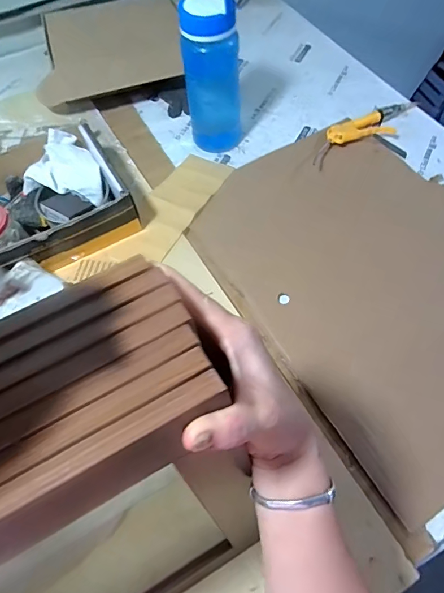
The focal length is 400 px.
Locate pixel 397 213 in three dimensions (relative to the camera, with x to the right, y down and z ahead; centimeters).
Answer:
(31.7, -15.0, 73.0)

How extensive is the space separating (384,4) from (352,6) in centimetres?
9.5

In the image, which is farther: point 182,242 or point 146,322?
point 182,242

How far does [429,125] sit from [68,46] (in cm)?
79.8

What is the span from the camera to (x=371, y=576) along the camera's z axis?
447 millimetres

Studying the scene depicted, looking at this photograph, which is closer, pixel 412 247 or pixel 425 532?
pixel 425 532

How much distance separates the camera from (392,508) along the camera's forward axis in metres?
0.50

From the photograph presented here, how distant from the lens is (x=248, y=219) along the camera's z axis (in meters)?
0.75

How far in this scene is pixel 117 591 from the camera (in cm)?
47.9

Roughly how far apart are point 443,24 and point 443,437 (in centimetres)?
128.3

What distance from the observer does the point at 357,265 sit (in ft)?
2.27

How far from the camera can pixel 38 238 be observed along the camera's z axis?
0.61 meters

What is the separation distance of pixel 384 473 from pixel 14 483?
0.47 metres

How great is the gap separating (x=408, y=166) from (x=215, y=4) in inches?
17.87

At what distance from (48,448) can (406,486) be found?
0.47m

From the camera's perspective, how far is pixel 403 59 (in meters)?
1.31

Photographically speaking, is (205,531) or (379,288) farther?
(379,288)

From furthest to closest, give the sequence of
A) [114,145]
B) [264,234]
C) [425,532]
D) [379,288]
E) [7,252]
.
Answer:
1. [114,145]
2. [264,234]
3. [379,288]
4. [7,252]
5. [425,532]

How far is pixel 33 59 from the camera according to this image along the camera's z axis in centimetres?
105.4

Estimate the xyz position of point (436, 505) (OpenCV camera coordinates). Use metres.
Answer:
(0.262, 0.255, 0.495)

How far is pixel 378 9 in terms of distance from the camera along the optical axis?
1.21 m

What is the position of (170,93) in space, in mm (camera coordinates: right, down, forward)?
(-119, -470, 939)

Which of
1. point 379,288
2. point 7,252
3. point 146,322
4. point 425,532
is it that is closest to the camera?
point 146,322
